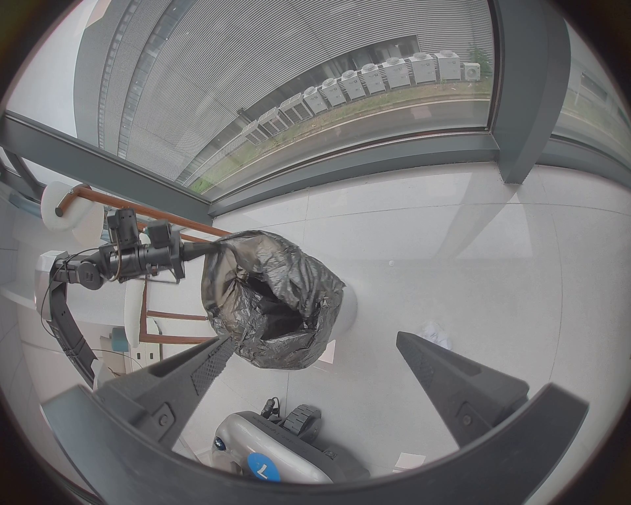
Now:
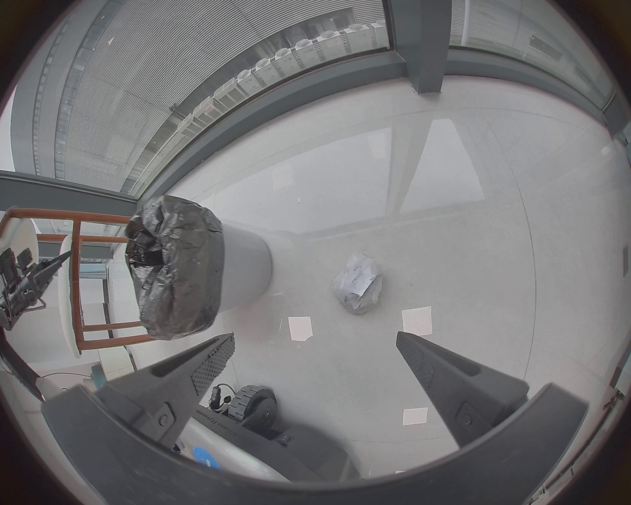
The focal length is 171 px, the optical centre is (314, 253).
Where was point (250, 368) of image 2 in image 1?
[306, 389]
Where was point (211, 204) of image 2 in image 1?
[300, 238]
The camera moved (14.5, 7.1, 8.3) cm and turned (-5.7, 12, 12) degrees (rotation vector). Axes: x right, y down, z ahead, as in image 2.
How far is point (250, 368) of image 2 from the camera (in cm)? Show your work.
Same point in image 1: (306, 389)
Lens distortion: too large to triangulate
Depth by eye ≈ 41.8 cm
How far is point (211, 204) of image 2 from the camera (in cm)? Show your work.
Same point in image 1: (300, 238)
Lens distortion: too large to triangulate
Depth by eye ≈ 49.9 cm
